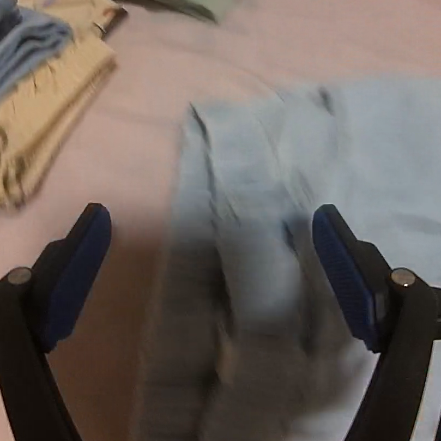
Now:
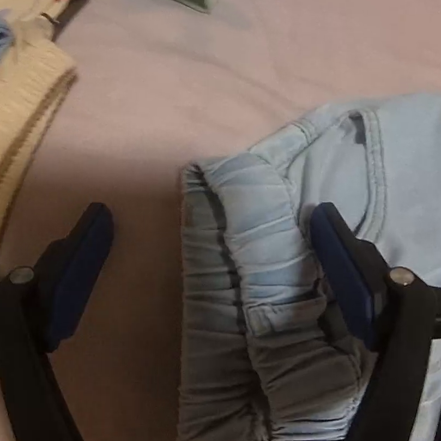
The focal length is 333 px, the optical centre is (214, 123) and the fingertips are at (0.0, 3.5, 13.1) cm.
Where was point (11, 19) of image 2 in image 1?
[71, 24]
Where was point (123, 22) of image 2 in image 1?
[152, 31]
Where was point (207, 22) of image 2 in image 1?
[216, 31]
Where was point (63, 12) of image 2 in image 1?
[109, 24]
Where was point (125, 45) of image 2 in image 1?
[153, 46]
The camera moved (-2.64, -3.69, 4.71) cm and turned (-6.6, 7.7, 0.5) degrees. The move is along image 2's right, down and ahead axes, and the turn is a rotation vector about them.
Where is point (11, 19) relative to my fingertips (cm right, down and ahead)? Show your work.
Match in image 1: (71, 24)
Lens distortion: too large to triangulate
Estimated depth ~ 13.7 cm
Right of the camera ~ -10.1 cm
Down from the camera ~ -5.2 cm
From the fingertips = (right, down, depth) - fingertips = (-10.1, -5.2, 13.7) - (0.0, 3.5, 13.1) = (-10.1, -8.7, 0.6) cm
Between the fingers? no
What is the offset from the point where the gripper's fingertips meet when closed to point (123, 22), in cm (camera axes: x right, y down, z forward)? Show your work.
Match in image 1: (152, 31)
Lens distortion: small
Without the rotation = (152, 31) rotated by (6.6, -7.7, -0.5) degrees = (100, -15)
Shift in y = -15 - 22 = -37 px
Pixels from centre = -15 - 123 = -138 px
Depth = (focal length * move down - pixels from centre * move ahead) / shift = (333 * (-3.69) - (-138) * 4.71) / (-37) = (-1228.77 - (-649.98)) / (-37) = -578.79 / (-37) = 15.6 cm
Right of the camera ~ -4.6 cm
Down from the camera ~ -5.1 cm
From the fingertips = (right, down, depth) - fingertips = (-4.6, -5.1, 15.6) - (0.0, 3.5, 13.1) = (-4.6, -8.6, 2.5) cm
Between the fingers? no
